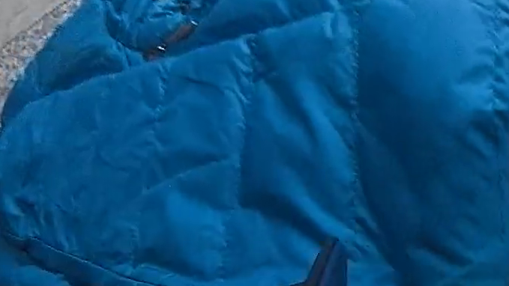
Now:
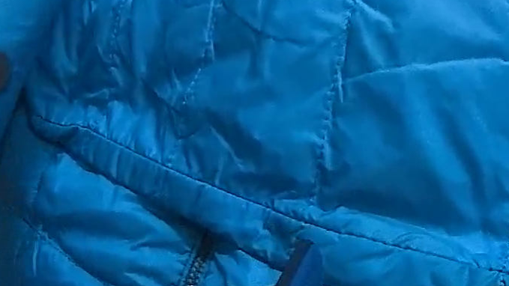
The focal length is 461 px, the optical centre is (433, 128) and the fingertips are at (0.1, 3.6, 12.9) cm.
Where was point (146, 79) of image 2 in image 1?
[58, 200]
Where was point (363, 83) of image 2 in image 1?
[153, 192]
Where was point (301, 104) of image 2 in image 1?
[126, 207]
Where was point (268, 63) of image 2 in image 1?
[112, 184]
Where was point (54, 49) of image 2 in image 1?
[11, 182]
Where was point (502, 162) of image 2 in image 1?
[216, 227]
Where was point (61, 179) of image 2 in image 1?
[27, 273]
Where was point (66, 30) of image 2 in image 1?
[17, 169]
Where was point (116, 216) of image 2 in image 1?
out of view
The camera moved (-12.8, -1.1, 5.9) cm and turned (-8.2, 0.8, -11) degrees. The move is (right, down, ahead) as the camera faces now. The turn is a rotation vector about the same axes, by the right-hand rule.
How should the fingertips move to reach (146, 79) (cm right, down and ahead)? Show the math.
In image 1: (58, 200)
Lens distortion: too large to triangulate
Depth by eye ≈ 17.4 cm
Right of the camera ≈ -12.7 cm
Down from the camera ≈ -2.2 cm
Offset = (right, down, depth) − fingertips = (-12.7, -2.2, 17.4) − (0.1, 3.6, 12.9) = (-12.8, -5.8, 4.5) cm
Between the fingers? no
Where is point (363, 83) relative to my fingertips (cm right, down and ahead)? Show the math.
In image 1: (153, 192)
Lens distortion: too large to triangulate
Depth by eye ≈ 14.8 cm
Right of the camera = (x − centre x) × depth / focal length = (363 − 433) × 14.8 / 461 = -2.2 cm
Down from the camera = (y − centre y) × depth / focal length = (83 − 128) × 14.8 / 461 = -1.4 cm
Offset = (right, down, depth) − fingertips = (-2.2, -1.4, 14.8) − (0.1, 3.6, 12.9) = (-2.3, -5.0, 1.9) cm
Between the fingers? no
